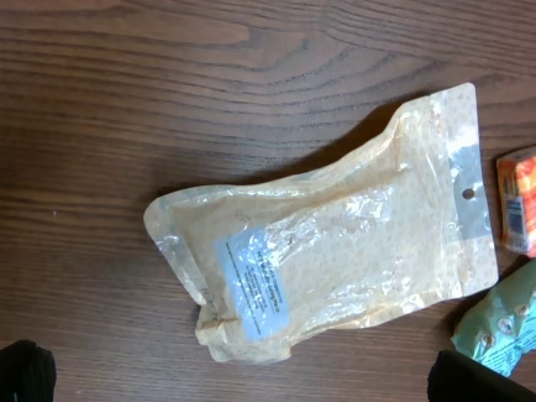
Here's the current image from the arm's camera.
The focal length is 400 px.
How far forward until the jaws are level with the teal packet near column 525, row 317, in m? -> 0.160 metres
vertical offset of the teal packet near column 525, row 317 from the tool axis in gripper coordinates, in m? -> down 0.117 metres
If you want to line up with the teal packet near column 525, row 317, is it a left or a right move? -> right
